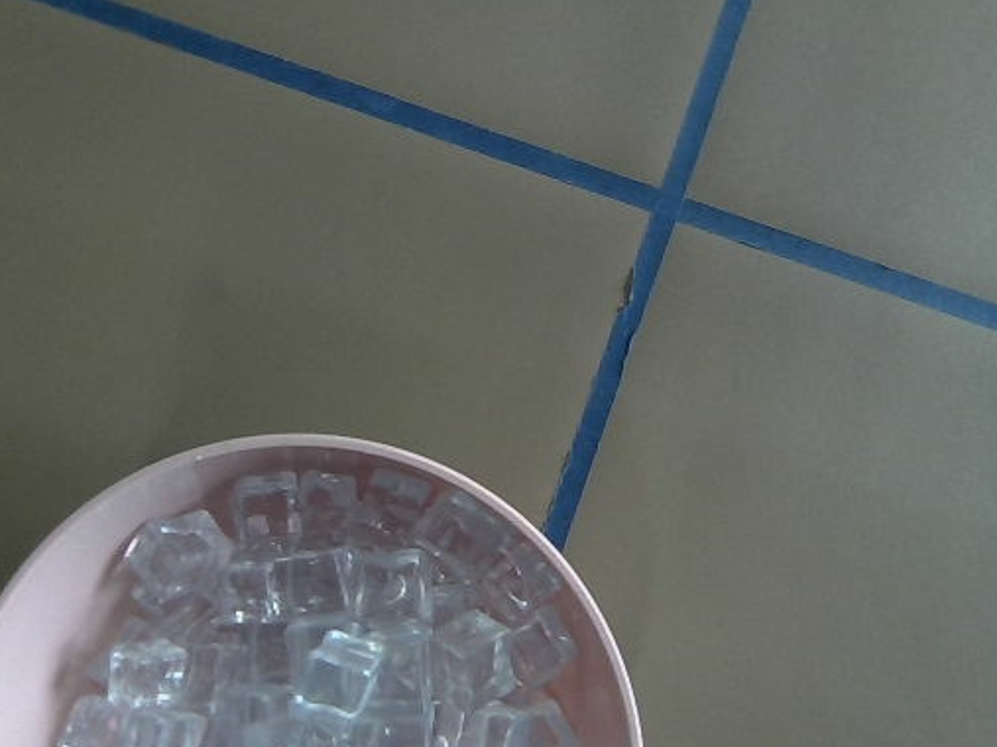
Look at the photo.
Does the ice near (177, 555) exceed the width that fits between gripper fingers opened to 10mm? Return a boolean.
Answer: true
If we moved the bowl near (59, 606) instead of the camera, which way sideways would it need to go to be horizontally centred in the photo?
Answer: right
